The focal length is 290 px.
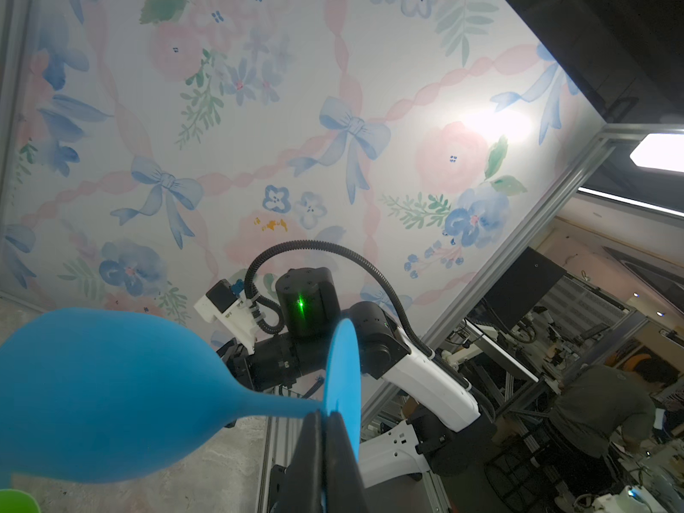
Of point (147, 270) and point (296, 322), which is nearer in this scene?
point (296, 322)

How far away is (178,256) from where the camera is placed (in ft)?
2.05

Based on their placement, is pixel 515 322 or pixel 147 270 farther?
pixel 515 322

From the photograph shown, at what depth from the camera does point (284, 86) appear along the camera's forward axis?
1.729 ft

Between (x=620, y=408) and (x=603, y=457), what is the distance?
34.4 centimetres

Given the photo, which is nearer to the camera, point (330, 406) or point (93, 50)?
point (330, 406)

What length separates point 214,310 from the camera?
13.36 inches

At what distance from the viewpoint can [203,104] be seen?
0.52 meters

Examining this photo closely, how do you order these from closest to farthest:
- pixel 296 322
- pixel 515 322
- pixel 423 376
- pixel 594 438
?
pixel 296 322 < pixel 423 376 < pixel 515 322 < pixel 594 438

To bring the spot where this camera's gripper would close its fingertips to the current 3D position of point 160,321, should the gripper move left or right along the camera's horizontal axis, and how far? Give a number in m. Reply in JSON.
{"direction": "left", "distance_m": 0.068}

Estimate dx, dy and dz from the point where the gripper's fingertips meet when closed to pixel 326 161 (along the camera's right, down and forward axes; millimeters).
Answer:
(-27, -231, 488)

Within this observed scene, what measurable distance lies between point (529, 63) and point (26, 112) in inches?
36.69

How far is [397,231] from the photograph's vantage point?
659 millimetres

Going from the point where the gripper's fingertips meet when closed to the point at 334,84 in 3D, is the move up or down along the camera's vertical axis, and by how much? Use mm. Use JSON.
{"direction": "up", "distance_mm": 347}

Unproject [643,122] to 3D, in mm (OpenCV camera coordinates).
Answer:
(556, -232, 577)

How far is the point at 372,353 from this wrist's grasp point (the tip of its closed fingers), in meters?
0.26

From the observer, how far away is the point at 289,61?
514 mm

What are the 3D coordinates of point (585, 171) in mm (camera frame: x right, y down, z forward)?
(519, -171, 656)

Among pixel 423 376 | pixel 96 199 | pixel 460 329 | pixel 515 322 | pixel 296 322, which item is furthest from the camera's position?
pixel 460 329

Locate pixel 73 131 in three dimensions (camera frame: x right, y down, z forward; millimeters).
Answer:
(-506, -222, 511)

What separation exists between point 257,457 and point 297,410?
0.65 meters

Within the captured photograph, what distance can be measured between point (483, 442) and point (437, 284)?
0.35m

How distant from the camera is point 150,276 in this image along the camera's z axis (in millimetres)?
633

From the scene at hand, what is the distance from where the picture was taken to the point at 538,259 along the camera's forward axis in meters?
0.83

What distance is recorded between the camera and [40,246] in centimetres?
57.9

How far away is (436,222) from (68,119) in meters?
0.76

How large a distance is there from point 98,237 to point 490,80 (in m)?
0.85
